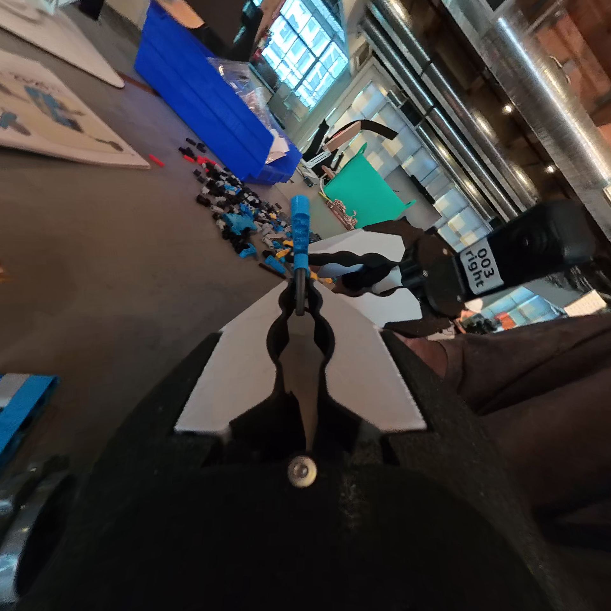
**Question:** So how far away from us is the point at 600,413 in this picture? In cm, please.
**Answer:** 23.5

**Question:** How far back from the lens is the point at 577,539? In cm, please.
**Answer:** 19.7

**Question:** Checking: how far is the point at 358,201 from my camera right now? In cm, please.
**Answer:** 135.2

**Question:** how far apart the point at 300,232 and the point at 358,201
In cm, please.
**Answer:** 136.2

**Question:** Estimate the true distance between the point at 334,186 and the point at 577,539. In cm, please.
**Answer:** 142.7

